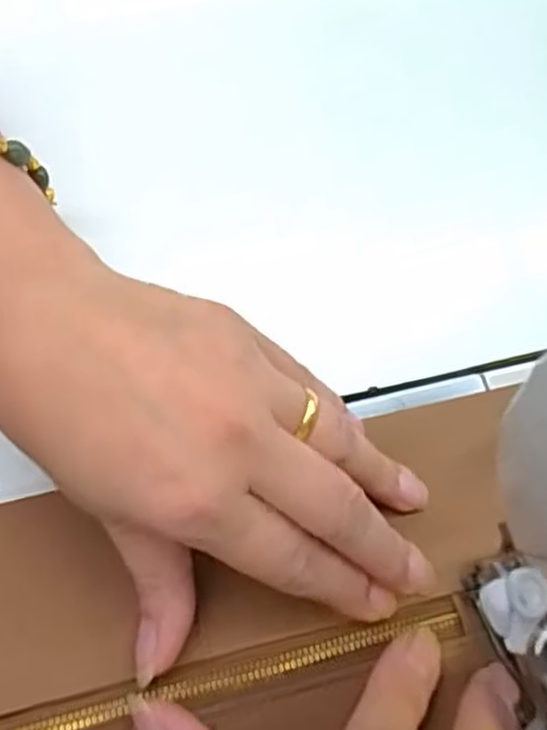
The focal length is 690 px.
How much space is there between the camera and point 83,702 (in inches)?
9.36

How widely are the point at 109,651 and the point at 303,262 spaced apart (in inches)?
15.91

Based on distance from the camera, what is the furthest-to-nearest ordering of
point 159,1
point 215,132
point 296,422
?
point 215,132
point 159,1
point 296,422

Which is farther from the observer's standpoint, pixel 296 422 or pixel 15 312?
pixel 296 422

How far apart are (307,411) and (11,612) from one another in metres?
0.118

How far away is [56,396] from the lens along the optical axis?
0.208m

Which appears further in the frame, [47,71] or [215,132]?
[215,132]

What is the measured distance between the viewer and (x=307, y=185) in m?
0.556

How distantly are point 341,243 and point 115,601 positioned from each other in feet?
1.317

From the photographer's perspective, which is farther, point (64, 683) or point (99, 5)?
point (99, 5)

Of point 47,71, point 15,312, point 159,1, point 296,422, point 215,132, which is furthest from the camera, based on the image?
point 215,132

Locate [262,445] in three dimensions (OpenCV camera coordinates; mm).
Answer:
(-4, 21, 212)

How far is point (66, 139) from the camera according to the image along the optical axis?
517 millimetres

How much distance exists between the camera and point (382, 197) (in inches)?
22.01

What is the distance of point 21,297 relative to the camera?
207 millimetres

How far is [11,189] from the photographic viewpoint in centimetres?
22.8

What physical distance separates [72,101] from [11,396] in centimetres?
35.9

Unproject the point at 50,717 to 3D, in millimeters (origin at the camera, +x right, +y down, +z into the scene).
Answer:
(-71, 106, 234)

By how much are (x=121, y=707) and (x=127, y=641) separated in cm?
1.8

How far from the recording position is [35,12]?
0.425 meters

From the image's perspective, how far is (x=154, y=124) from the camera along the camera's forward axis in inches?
20.28

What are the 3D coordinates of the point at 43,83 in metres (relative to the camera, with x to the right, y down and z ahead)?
(-0.175, -0.214, 0.477)

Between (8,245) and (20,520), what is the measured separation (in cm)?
9.8
